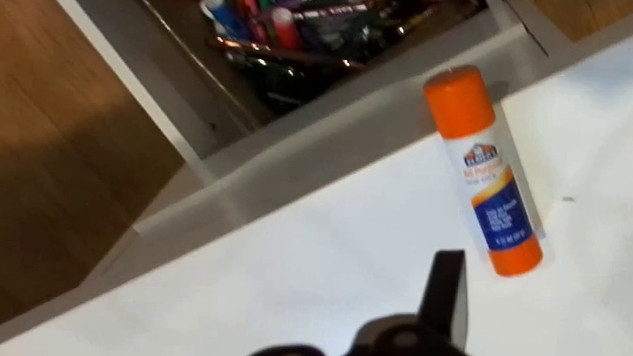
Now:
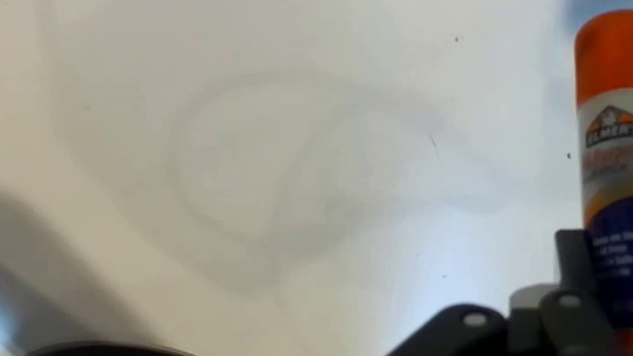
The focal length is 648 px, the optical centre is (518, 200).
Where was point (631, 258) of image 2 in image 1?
moved
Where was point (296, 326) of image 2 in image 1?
out of view
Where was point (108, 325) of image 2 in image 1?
out of view
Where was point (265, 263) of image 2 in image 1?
out of view
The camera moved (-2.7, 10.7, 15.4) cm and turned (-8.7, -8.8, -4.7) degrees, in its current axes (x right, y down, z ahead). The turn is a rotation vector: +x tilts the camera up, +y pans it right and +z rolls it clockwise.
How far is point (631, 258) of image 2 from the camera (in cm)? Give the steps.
Same point in image 1: it moved, so can't triangulate
Depth by eye ~ 15.6 cm
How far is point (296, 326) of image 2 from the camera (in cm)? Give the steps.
Same point in image 1: out of view, so can't triangulate
Depth by eye ~ 33.3 cm
